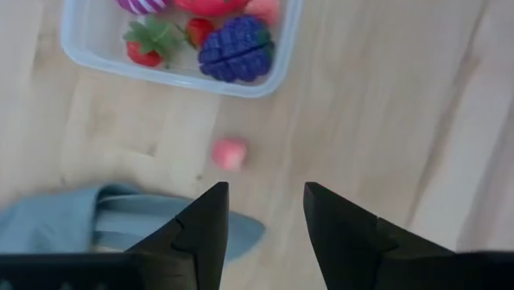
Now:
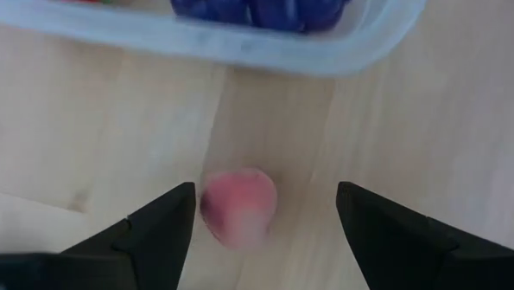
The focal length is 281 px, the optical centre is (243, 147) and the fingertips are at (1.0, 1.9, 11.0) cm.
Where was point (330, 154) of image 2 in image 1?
[272, 130]
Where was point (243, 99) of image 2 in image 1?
[229, 106]
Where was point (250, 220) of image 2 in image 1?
[235, 159]
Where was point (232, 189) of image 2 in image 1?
[223, 147]
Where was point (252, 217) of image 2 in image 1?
[235, 158]
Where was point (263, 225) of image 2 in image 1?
[240, 161]
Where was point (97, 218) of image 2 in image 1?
[160, 160]
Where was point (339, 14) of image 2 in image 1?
[268, 69]
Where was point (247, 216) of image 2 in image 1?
[233, 158]
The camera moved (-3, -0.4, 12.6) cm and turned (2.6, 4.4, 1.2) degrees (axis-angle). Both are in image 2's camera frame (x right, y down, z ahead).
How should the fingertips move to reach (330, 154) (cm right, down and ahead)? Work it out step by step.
In image 1: (272, 130)
Lens distortion: small
With the camera's turn undone = (272, 130) rotated by (-2.6, -4.4, -1.2) degrees = (250, 142)
Disparity in x = 250 - 330 = -80 px
Pixels from centre = 250 - 243 = 7 px
Depth = (focal length × move right - pixels from centre × move ahead) / disparity = (281 × (-3) - 7 × 12.6) / (-80) = (-843 - 88.2) / (-80) = -931.2 / (-80) = 11.6 cm
Right of the camera = (x - centre x) × depth / focal length = (330 - 243) × 11.6 / 281 = 3.6 cm
Down from the camera = (y - centre y) × depth / focal length = (154 - 147) × 11.6 / 281 = 0.3 cm
Offset = (right, down, depth) - fingertips = (3.6, 0.3, 11.6) - (1.0, 1.9, 11.0) = (2.6, -1.6, 0.6) cm
If I closed now, would that point be between the fingertips? maybe
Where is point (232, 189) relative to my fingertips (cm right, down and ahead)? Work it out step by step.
In image 1: (223, 147)
Lens distortion: small
With the camera's turn undone = (223, 147) rotated by (-2.6, -4.4, -1.2) degrees = (201, 160)
Disparity in x = 201 - 232 = -31 px
Pixels from centre = 201 - 243 = -42 px
Depth = (focal length × move right - pixels from centre × move ahead) / disparity = (281 × (-3) - (-42) × 12.6) / (-31) = (-843 - (-529.2)) / (-31) = -313.8 / (-31) = 10.1 cm
Right of the camera = (x - centre x) × depth / focal length = (232 - 243) × 10.1 / 281 = -0.4 cm
Down from the camera = (y - centre y) × depth / focal length = (189 - 147) × 10.1 / 281 = 1.5 cm
Offset = (right, down, depth) - fingertips = (-0.4, 1.5, 10.1) - (1.0, 1.9, 11.0) = (-1.4, -0.4, -0.9) cm
If I closed now, would that point be between the fingertips? yes
